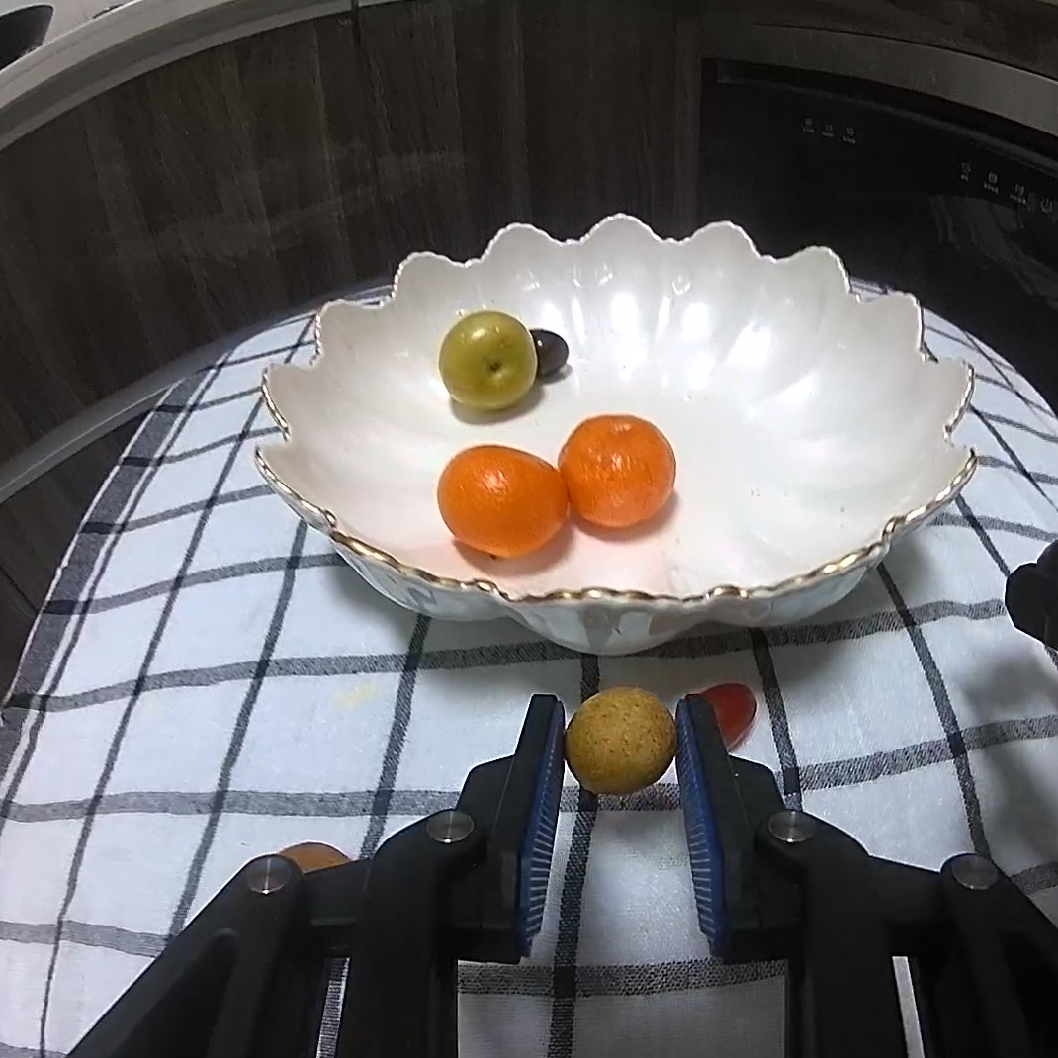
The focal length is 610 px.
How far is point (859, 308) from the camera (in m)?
0.27
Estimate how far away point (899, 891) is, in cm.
6.5
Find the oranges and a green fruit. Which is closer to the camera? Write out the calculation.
Oranges: pixel (505, 500), depth ~ 20.0 cm
Green fruit: pixel (488, 359), depth ~ 26.4 cm
Compare the depths: 20.0 < 26.4
Closer to the camera: oranges
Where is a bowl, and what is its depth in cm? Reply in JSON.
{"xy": [823, 480], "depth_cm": 24.8}
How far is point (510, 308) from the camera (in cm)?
32.1
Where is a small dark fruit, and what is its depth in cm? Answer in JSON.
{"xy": [548, 351], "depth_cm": 29.9}
